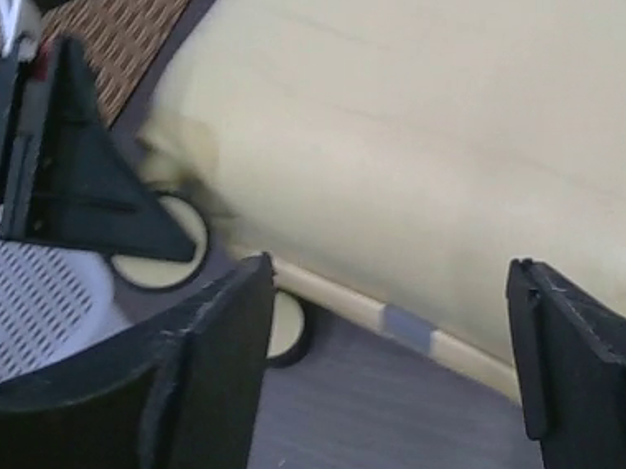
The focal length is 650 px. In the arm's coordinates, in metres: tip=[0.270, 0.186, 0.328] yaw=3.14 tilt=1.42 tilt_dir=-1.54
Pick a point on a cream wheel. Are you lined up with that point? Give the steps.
Cream wheel: pixel (149, 275)
Spot straight below the gripper: (459, 370)
Error right in the image ≈ -0.168 m
Error up in the image ≈ 0.074 m
Image right, in the arm's axes = (cos(yaw), sin(yaw)) = (cos(3.14), sin(3.14)) = (-1.000, 0.002)
Image up, in the arm's axes = (-sin(yaw), cos(yaw)) = (-0.002, -1.000)
Move = error right × image right + error up × image up = -0.168 × (-1.000, 0.002) + 0.074 × (-0.002, -1.000) = (0.168, -0.074) m
Goal = tip + move = (0.270, 0.186) + (0.168, -0.074) = (0.438, 0.112) m
Distance to move = √(0.168² + (-0.074)²) = 0.184 m
Lined up (within 0.02 m)? 0.184 ≥ 0.02, so no
